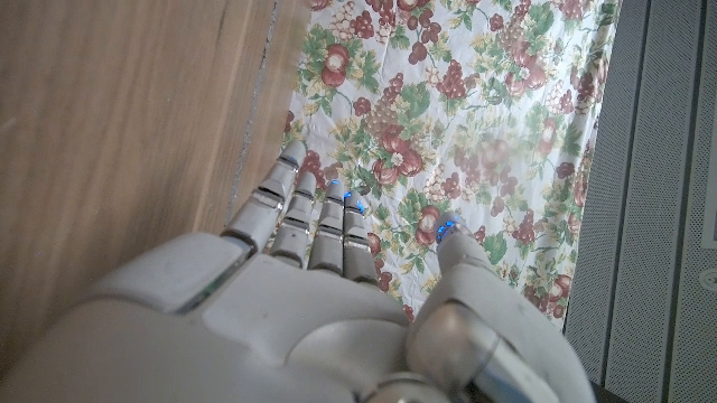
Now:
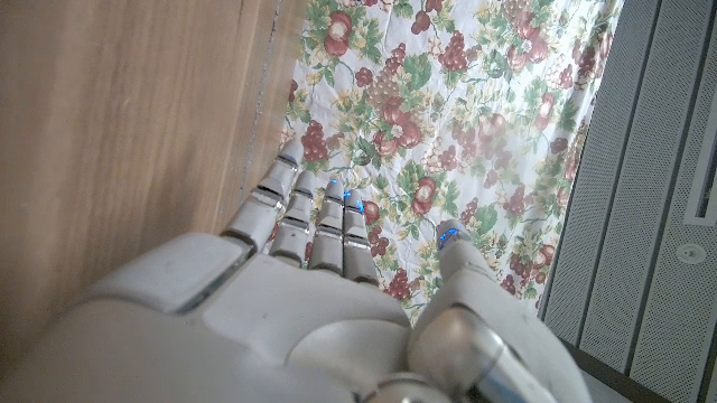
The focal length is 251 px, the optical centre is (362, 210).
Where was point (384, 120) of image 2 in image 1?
[384, 148]
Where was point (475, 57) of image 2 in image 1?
[474, 85]
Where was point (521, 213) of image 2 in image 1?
[532, 241]
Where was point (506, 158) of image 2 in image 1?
[512, 184]
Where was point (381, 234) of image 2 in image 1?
[383, 268]
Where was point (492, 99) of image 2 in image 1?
[493, 125]
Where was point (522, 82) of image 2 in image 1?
[523, 108]
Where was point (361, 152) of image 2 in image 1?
[360, 182]
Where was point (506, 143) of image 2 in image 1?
[511, 169]
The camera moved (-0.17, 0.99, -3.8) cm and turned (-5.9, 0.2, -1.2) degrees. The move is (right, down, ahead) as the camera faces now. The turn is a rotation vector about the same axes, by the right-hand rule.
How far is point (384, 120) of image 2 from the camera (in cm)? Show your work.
In image 1: (384, 148)
Lens distortion: small
Corrected for the turn = (384, 148) rotated by (5.9, -0.2, 1.2) degrees = (385, 120)
Shift in x = 385 - 384 = 1 px, too small to triangulate
Estimated depth ~ 63.0 cm
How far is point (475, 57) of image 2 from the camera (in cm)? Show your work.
In image 1: (474, 85)
Lens distortion: small, but non-square pixels can throw off triangulation
Estimated depth ~ 65.5 cm
